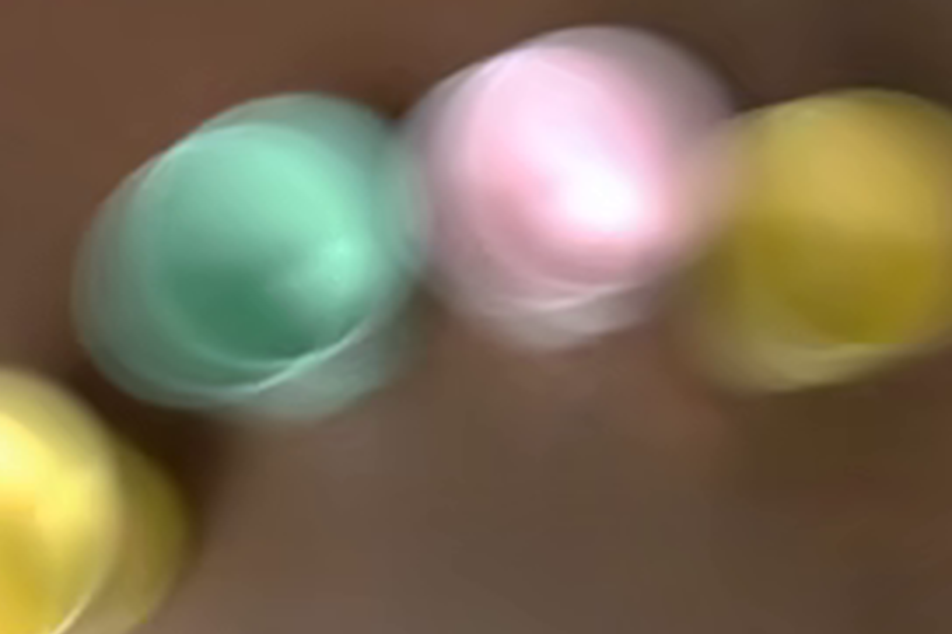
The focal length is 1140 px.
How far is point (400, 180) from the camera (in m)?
0.40
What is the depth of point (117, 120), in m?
0.40
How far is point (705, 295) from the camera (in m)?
0.39
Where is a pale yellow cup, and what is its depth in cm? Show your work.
Position in the image: (869, 250)
Edge pixels: (861, 92), (861, 373)
Size in the image = 373 - 92 = 281 px
Real size ≈ 7.8 cm
Depth = focal length * real size / size in the image = 1140 * 7.8 / 281 = 31.6 cm
